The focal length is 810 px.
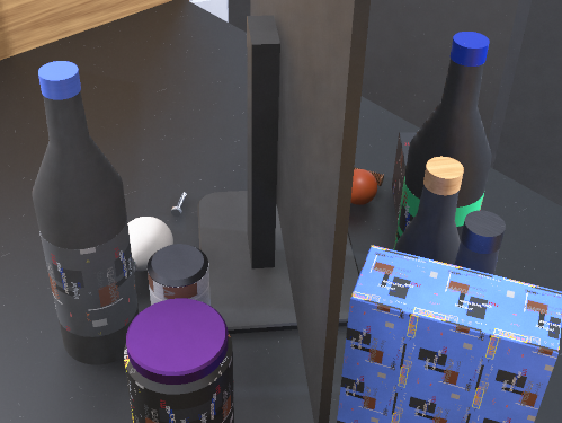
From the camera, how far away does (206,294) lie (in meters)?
0.715

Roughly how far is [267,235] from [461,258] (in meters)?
0.276

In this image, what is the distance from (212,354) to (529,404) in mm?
239

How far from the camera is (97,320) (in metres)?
0.746

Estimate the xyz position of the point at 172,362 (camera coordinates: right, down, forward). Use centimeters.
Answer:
(-8.4, 11.7, 63.2)

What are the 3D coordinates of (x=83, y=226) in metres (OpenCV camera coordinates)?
(-0.163, 0.012, 0.673)

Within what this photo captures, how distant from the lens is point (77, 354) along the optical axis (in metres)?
0.781

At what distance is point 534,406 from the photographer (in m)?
0.568

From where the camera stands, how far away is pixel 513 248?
3.035 feet

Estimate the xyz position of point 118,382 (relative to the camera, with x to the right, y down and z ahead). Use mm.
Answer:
(-153, 161, 769)

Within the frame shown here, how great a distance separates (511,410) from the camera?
0.578 m

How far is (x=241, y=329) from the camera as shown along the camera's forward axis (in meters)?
0.813

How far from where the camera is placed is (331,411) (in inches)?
29.52

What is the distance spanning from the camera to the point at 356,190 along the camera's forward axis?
0.951 metres
